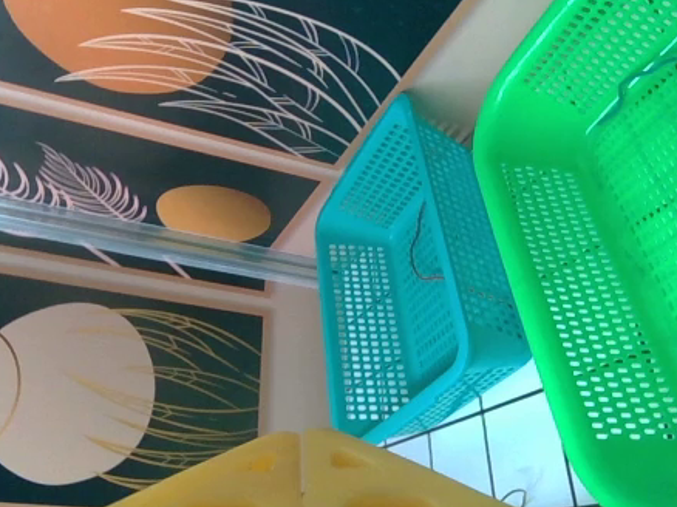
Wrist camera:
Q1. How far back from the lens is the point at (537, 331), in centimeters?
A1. About 44.6 cm.

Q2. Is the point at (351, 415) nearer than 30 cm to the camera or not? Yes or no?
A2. No.

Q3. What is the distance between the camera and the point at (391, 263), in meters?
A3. About 0.847 m.

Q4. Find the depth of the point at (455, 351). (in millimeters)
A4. About 688 mm.

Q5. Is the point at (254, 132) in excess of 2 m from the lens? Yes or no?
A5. No.

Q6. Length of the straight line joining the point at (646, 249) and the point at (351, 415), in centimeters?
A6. About 36.6 cm.

